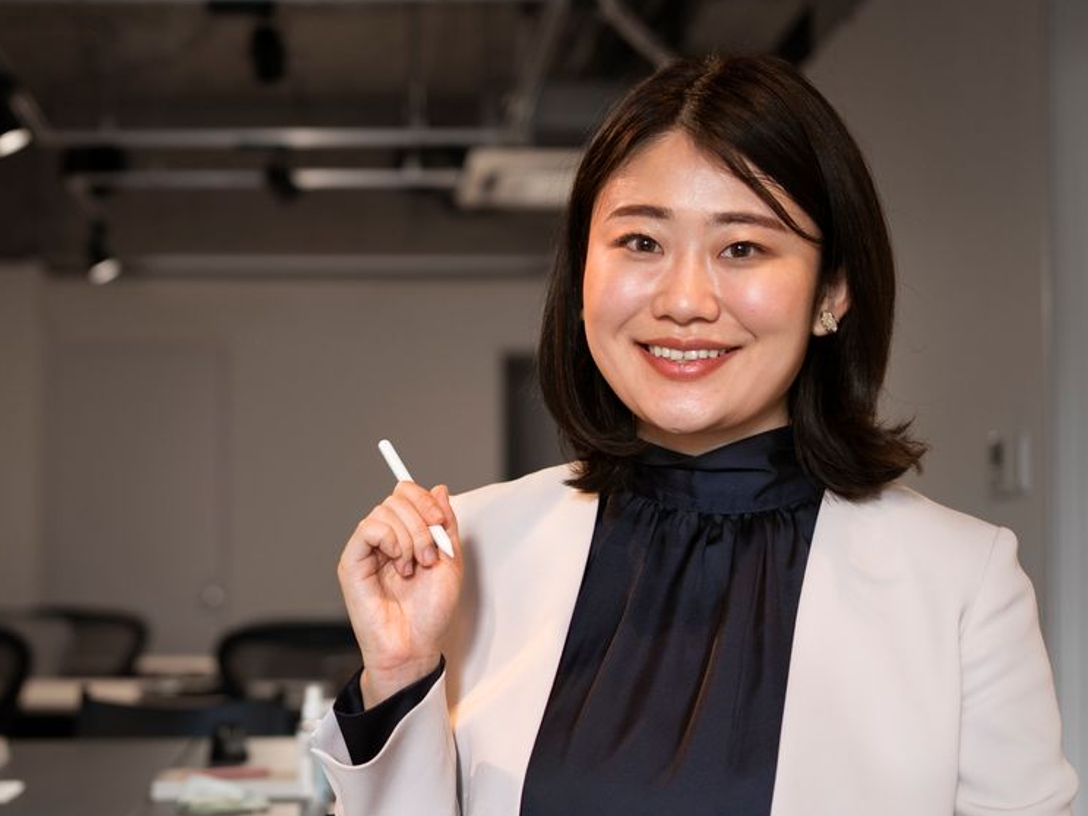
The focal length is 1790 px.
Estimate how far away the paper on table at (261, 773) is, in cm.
334.4
